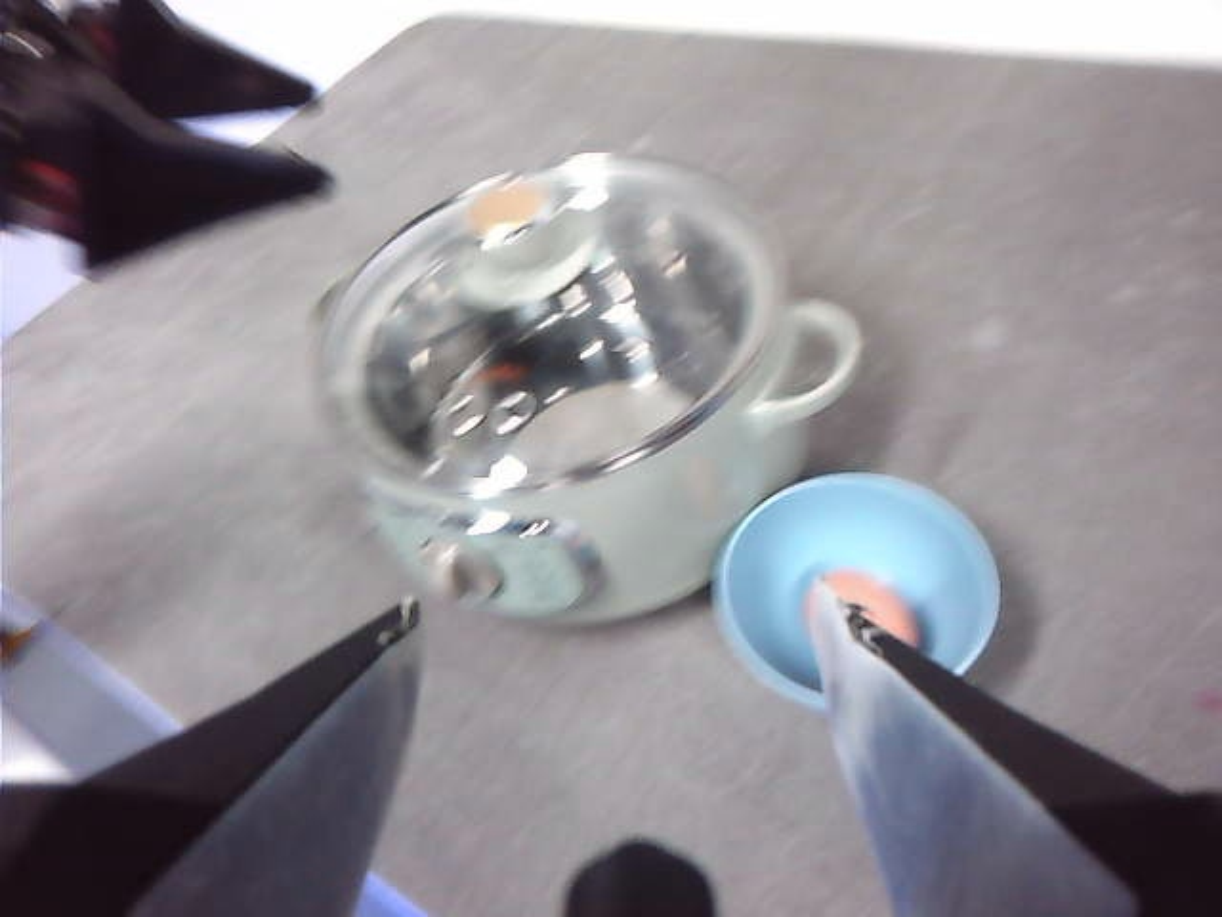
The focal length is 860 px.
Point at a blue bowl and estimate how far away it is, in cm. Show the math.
Location: (946, 526)
Edge pixels: (716, 619), (990, 550)
Size in the image = sqrt((990 - 716)^2 + (619 - 550)^2) = 283 px
Actual size: about 12.4 cm
Depth = focal length * actual size / size in the image = 860 * 12.4 / 283 = 37.7 cm
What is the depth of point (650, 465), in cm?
36.1
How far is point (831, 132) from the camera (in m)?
0.69
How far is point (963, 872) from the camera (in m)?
0.09
